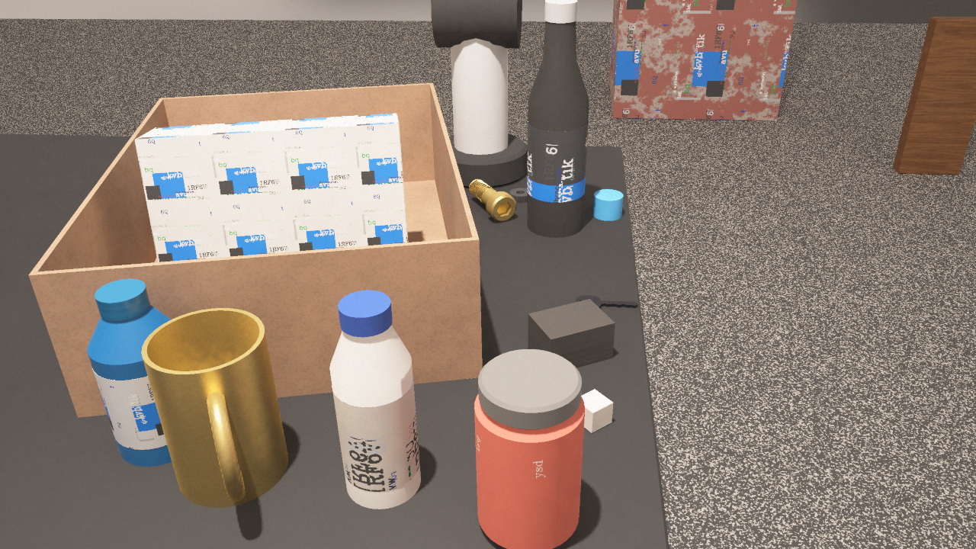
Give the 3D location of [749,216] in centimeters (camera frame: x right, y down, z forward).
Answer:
(81.4, -18.2, 246.6)

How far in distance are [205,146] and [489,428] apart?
1.216 ft

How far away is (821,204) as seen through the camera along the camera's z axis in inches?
99.65

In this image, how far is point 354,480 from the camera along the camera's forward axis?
19.35 inches

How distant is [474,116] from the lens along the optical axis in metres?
0.915

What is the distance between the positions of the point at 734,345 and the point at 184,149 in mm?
1490

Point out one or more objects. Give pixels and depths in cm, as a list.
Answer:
- bottle [128,370]: 49.6 cm

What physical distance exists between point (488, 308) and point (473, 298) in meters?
0.125

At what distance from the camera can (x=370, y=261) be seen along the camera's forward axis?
55.3 centimetres

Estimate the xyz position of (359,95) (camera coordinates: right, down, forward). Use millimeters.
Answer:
(-145, -202, 893)

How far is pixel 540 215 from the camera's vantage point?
815 millimetres

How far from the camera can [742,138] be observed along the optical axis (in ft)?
10.092

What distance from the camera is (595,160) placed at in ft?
3.314

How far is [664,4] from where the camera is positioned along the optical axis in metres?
3.065

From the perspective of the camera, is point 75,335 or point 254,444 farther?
point 75,335

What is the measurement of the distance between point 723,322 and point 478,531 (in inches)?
62.06

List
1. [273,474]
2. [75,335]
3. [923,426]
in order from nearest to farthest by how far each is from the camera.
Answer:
[273,474] < [75,335] < [923,426]

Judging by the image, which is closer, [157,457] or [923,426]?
[157,457]
